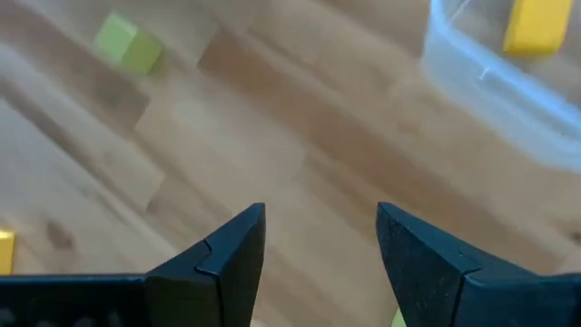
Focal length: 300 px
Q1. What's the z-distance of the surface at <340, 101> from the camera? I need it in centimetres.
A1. The surface at <340, 101> sits about 21.5 cm away.

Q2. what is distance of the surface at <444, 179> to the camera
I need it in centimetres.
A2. Around 19.8 cm.

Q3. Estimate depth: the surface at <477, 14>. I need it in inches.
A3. Looks like 7.7 in.

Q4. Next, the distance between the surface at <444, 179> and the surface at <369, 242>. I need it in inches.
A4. Estimated: 2.6 in.

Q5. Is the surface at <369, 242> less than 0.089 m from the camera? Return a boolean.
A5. False

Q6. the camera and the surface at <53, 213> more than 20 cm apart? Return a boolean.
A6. True

